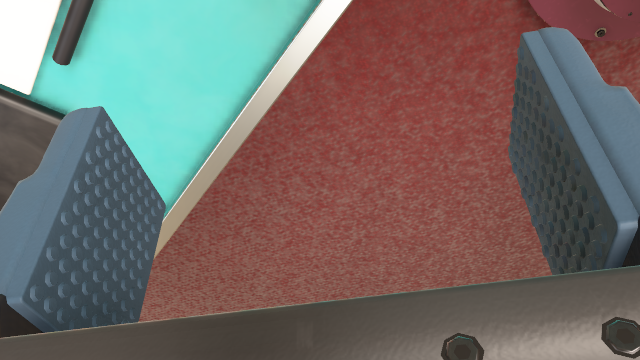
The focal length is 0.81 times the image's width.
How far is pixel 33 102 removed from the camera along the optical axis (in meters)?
0.532

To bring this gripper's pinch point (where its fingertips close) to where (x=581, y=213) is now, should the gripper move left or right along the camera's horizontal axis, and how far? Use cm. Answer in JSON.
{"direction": "right", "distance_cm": 4.5}

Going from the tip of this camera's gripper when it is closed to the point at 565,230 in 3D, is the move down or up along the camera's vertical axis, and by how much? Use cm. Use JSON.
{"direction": "down", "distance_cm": 2.2}

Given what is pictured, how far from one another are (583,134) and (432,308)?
45 mm

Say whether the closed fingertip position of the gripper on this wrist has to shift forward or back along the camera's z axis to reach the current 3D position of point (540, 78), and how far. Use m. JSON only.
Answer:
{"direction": "back", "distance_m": 0.029}

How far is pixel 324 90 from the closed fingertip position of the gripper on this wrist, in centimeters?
132.0

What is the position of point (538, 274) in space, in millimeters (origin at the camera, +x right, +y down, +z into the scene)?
(889, 385, 2132)

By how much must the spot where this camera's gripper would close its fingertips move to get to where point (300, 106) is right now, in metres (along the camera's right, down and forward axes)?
(-0.054, -0.194, 1.339)

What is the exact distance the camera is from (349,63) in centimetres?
136.7

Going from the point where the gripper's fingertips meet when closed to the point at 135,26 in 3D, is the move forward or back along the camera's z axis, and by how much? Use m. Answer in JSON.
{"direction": "forward", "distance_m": 0.346}

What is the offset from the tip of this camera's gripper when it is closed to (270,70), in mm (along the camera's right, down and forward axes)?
(-47, -93, 371)

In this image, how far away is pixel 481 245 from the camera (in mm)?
1977

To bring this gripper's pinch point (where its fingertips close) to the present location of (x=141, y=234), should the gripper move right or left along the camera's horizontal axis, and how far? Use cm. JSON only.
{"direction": "left", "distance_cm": 4.5}

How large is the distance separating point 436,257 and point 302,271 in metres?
0.529

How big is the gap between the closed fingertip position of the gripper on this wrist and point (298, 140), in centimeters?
144.0

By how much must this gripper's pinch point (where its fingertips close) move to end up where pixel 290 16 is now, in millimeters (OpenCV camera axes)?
(-26, -135, 341)

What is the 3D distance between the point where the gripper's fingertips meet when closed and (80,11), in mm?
400

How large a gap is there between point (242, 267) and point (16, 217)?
2.006 m

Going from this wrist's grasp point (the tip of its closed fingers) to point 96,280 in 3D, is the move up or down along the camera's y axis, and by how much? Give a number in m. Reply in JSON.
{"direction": "down", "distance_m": 0.033}

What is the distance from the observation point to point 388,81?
1.411m
